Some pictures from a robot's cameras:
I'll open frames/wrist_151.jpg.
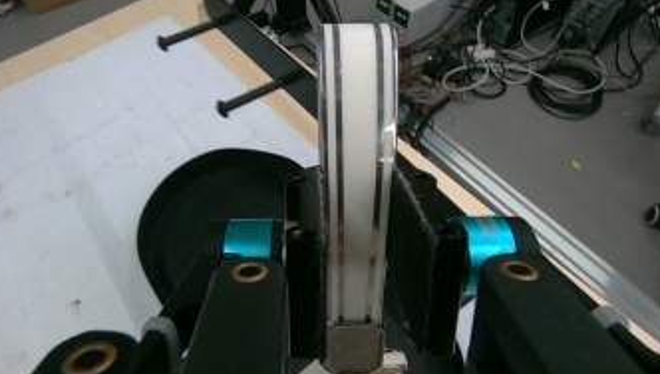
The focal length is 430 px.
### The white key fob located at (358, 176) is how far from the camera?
9.2 cm

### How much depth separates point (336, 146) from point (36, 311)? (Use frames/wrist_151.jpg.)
24.4 cm

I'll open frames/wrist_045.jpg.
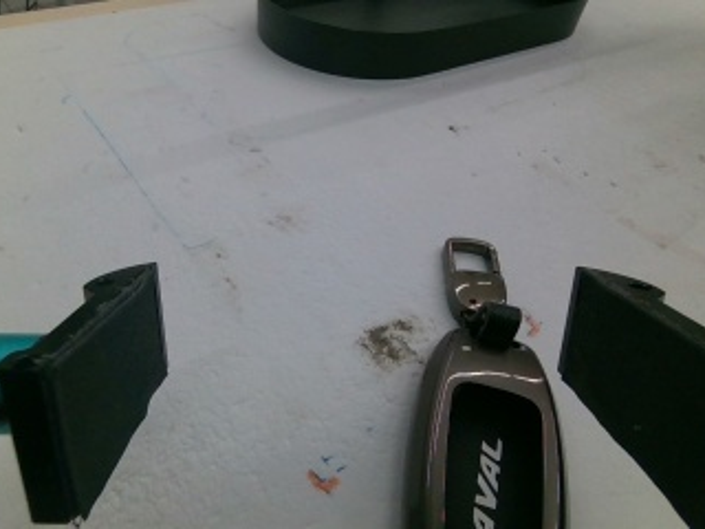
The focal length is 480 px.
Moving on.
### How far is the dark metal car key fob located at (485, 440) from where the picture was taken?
14.0 cm

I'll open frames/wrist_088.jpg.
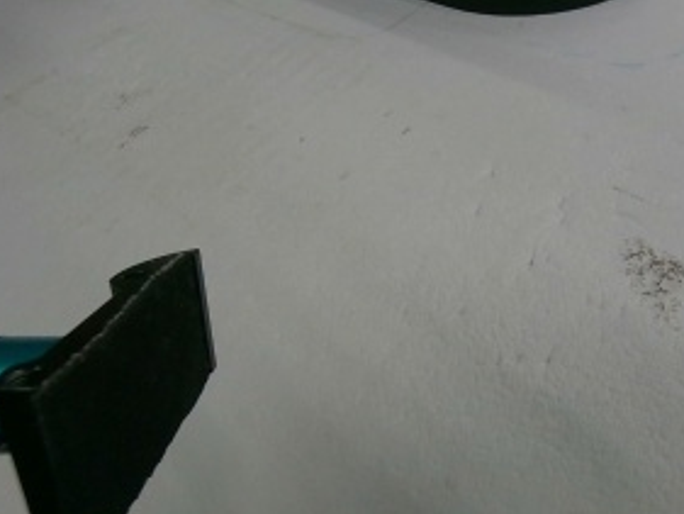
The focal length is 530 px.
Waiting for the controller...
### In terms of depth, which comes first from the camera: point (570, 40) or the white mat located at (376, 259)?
the white mat located at (376, 259)

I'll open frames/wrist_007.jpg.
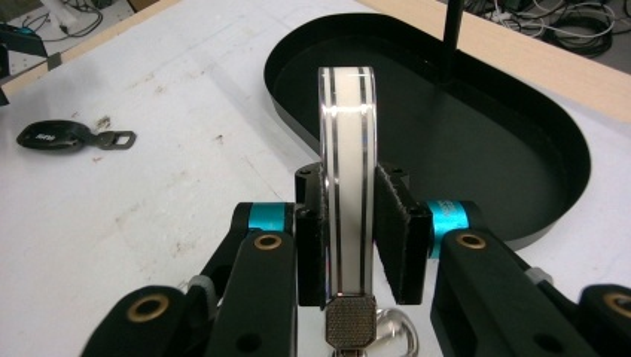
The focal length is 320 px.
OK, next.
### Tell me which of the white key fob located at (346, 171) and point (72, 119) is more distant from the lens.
point (72, 119)

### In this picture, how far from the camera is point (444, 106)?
29.2 cm

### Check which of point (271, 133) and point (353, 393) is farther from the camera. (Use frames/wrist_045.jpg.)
point (271, 133)

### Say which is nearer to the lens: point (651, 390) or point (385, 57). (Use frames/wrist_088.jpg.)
point (651, 390)

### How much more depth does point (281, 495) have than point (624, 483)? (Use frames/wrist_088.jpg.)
2.0 cm

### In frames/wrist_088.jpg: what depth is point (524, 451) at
13.0 cm

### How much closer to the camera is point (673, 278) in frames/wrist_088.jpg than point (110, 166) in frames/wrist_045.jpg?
7.5 cm

